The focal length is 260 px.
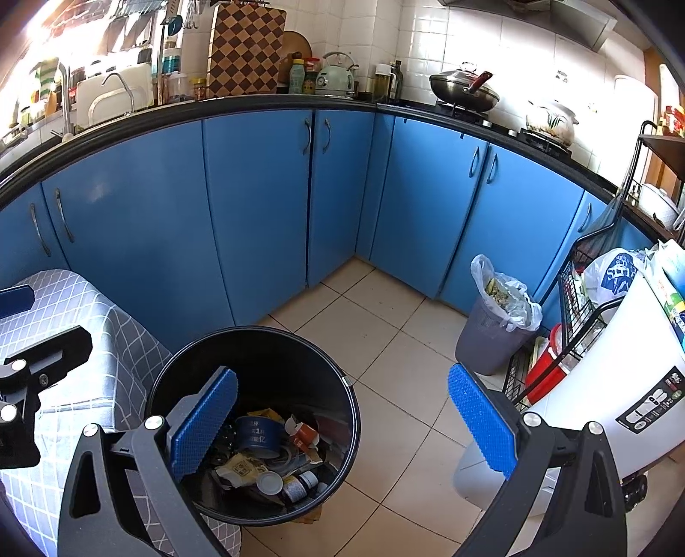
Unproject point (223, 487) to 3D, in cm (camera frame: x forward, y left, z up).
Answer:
(28.3, 17.8, -29.3)

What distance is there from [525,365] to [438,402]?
37.0 centimetres

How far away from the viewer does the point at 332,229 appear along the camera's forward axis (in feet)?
3.42

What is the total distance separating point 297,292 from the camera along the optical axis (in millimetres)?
1067

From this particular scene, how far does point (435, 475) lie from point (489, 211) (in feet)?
2.92

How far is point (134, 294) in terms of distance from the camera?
47.6 centimetres

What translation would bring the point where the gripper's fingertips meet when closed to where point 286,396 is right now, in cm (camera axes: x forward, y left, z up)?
(26.0, 8.9, -12.9)

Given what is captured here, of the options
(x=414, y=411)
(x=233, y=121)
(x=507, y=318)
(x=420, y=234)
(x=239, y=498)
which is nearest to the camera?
(x=239, y=498)

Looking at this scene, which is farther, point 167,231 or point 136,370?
point 167,231

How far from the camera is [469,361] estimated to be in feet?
2.93

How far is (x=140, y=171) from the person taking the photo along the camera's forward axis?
1.207 ft

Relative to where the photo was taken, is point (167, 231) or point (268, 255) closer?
point (167, 231)

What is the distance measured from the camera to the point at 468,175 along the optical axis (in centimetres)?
78.3

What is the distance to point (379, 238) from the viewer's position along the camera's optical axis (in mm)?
1184

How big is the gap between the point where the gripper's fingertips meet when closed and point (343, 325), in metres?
0.90

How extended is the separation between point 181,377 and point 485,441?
301 millimetres

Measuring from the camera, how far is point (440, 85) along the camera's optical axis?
812mm

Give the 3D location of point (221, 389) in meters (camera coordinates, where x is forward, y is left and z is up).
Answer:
(0.092, 0.048, -0.039)

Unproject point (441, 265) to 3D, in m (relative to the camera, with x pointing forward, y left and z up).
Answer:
(1.042, -0.414, 0.108)

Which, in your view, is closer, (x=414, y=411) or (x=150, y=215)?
(x=150, y=215)

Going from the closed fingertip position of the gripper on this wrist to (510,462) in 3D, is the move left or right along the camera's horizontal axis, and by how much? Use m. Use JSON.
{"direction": "right", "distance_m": 0.048}

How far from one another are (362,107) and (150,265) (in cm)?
84.8

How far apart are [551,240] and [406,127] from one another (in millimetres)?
670

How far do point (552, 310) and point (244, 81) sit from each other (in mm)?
1462

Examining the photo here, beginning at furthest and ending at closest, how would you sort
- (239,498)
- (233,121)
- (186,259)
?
1. (186,259)
2. (233,121)
3. (239,498)

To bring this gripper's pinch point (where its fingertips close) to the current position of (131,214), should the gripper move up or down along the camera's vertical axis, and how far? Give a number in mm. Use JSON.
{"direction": "up", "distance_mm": 194}

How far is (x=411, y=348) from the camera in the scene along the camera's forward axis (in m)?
0.97
